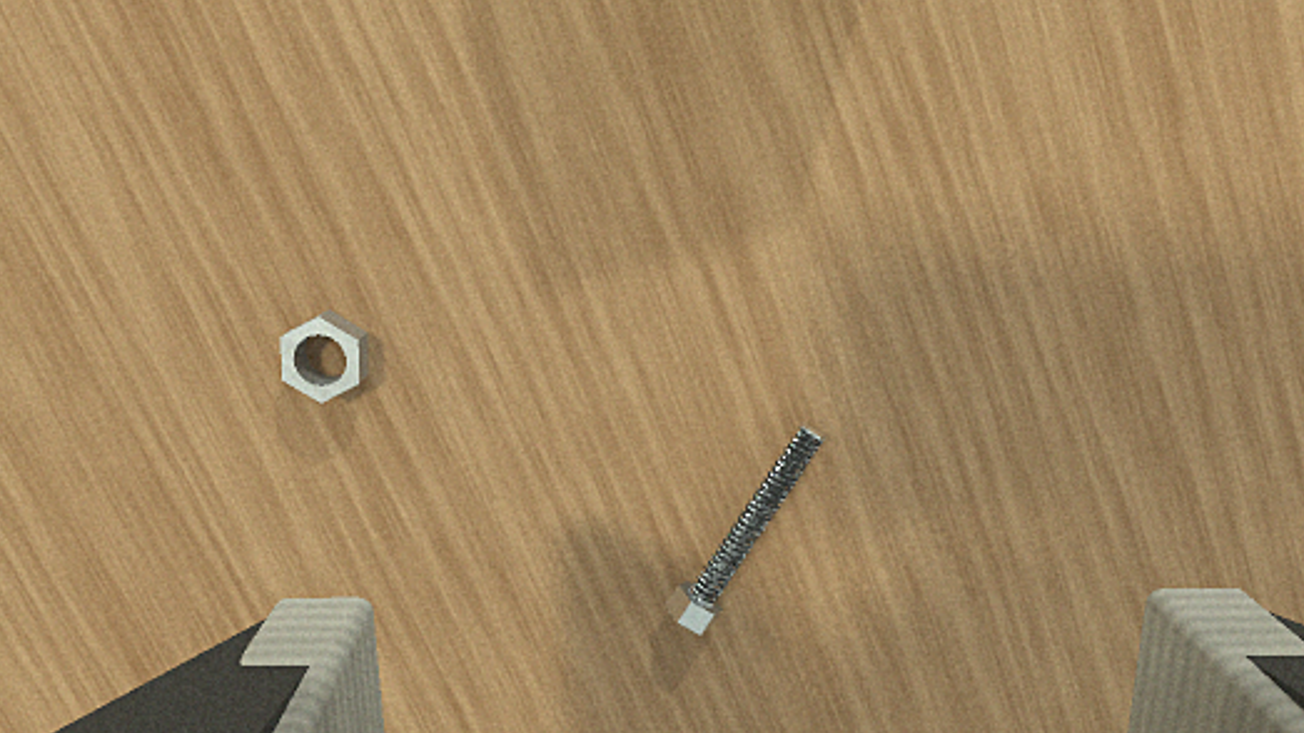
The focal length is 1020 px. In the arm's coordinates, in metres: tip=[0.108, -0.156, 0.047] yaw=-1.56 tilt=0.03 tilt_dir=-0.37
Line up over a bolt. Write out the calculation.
Bolt: at (741, 537)
Where the gripper would land: (705, 479)
Offset right in the image ≈ 0.004 m
Offset up in the image ≈ -0.007 m
Image right, in the arm's axes = (cos(yaw), sin(yaw)) = (cos(-1.56), sin(-1.56)) = (0.011, -1.000)
Image up, in the arm's axes = (-sin(yaw), cos(yaw)) = (1.000, 0.011)
Move = offset right · image right + offset up · image up = 0.004 · (0.011, -1.000) + (-0.007) · (1.000, 0.011) = (-0.007, -0.004) m
Goal = tip + move = (0.108, -0.156) + (-0.007, -0.004) = (0.101, -0.160) m
Length of the move = √((-0.007)² + (-0.004)²) = 0.008 m
Lined up already (within 0.02 m)? 0.008 < 0.02, so yes
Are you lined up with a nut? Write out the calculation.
Nut: at (307, 375)
Where the gripper would land: (705, 479)
Offset right in the image ≈ -0.051 m
Offset up in the image ≈ 0.016 m
Image right, in the arm's axes = (cos(yaw), sin(yaw)) = (cos(-1.56), sin(-1.56)) = (0.011, -1.000)
Image up, in the arm's axes = (-sin(yaw), cos(yaw)) = (1.000, 0.011)
Move = offset right · image right + offset up · image up = -0.051 · (0.011, -1.000) + 0.016 · (1.000, 0.011) = (0.015, 0.051) m
Goal = tip + move = (0.108, -0.156) + (0.015, 0.051) = (0.123, -0.105) m
Length of the move = √(0.015² + 0.051²) = 0.053 m
Lined up (within 0.02 m)? 0.053 ≥ 0.02, so no
